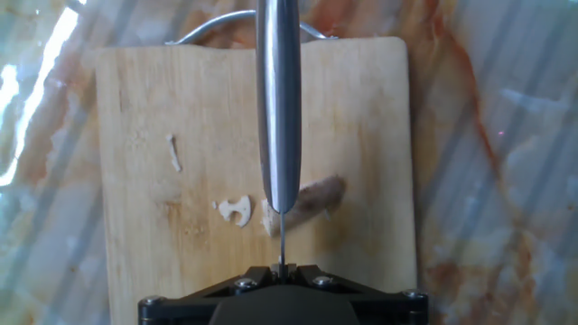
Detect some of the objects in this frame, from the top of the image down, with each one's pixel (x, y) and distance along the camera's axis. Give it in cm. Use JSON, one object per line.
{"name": "wooden cutting board", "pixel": [179, 125], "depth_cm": 30.4}
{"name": "white food slice", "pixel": [170, 138], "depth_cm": 30.3}
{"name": "white food slice", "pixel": [243, 207], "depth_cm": 30.6}

